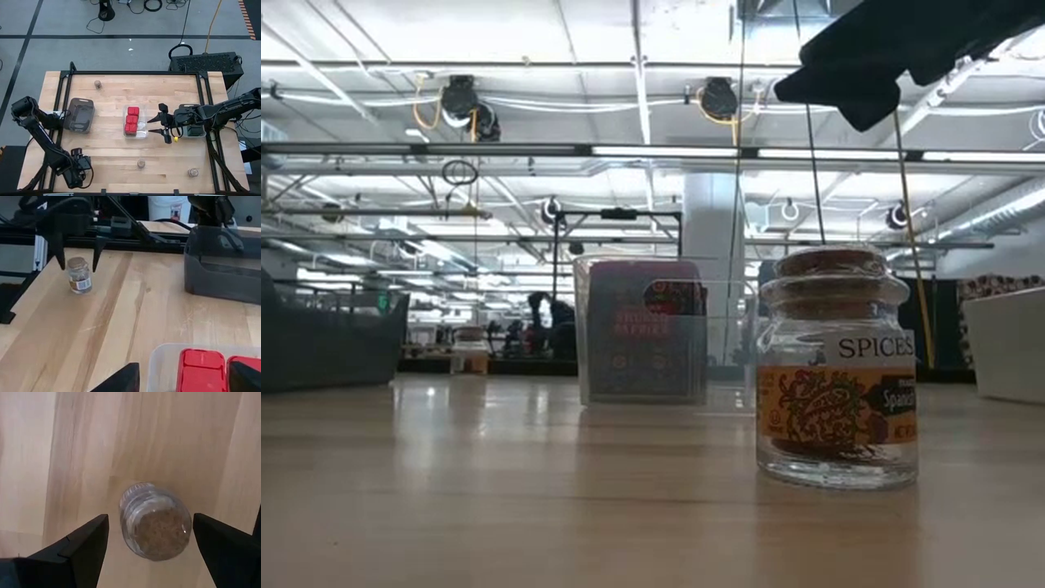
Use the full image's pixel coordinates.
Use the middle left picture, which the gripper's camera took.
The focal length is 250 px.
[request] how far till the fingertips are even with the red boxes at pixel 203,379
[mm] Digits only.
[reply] 114
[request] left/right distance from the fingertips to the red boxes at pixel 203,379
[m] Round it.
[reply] 0.03 right
